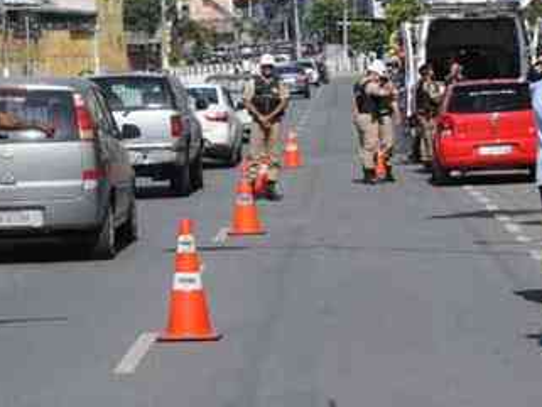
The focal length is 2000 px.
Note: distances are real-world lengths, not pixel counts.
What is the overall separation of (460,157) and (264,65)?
10.9 ft

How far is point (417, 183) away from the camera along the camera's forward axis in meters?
30.9

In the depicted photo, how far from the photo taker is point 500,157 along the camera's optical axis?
2955cm

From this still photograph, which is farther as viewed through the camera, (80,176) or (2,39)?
(2,39)

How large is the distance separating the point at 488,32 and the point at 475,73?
0.85 meters

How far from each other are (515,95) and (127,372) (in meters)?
19.0

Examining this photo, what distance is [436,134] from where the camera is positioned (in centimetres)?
3026

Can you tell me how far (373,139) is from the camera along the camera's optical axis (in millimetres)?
30405

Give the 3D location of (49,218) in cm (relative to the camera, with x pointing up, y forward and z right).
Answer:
(-14, 1888, -209)

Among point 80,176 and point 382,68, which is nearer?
point 80,176

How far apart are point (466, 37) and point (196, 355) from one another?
2788 cm

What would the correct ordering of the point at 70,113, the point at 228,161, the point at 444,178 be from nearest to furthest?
1. the point at 70,113
2. the point at 444,178
3. the point at 228,161

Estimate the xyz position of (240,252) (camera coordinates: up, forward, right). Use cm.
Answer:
(-48, 1974, -30)

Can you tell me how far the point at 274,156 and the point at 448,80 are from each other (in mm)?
8683

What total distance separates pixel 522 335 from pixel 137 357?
2.66 metres

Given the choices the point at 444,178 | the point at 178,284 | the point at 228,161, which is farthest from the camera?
the point at 228,161

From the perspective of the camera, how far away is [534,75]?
3307cm

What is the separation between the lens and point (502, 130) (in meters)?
29.5

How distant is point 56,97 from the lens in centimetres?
1884

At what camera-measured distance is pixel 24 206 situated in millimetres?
18847

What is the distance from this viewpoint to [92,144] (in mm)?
18985

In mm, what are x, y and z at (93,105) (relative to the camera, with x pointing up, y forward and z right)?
(954, 19503, -1727)
